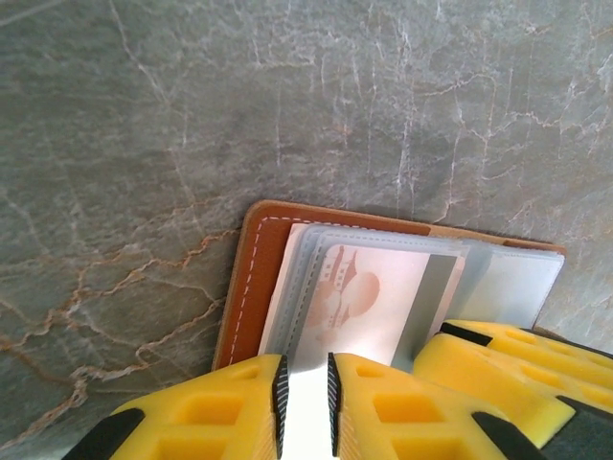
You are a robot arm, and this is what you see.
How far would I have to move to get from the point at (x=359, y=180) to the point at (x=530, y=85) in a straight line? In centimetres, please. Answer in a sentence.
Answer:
Going straight from the point at (x=359, y=180) to the point at (x=530, y=85) covers 6.9 cm.
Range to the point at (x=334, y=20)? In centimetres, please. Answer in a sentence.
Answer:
The camera is separated from the point at (x=334, y=20) by 7.6 cm.
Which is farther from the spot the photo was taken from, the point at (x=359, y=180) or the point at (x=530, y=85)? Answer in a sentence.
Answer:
Given the point at (x=359, y=180) and the point at (x=530, y=85), the farther one from the lens is the point at (x=530, y=85).
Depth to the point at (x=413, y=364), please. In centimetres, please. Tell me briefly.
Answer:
The depth of the point at (x=413, y=364) is 12.0 cm.
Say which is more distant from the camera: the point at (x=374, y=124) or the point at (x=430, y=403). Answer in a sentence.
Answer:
Of the point at (x=374, y=124) and the point at (x=430, y=403), the more distant from the viewpoint is the point at (x=374, y=124).
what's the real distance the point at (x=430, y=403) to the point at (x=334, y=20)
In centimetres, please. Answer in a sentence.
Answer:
The distance of the point at (x=430, y=403) from the point at (x=334, y=20) is about 7.6 cm.
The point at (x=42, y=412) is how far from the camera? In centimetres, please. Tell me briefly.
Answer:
The point at (x=42, y=412) sits 7.4 cm from the camera.
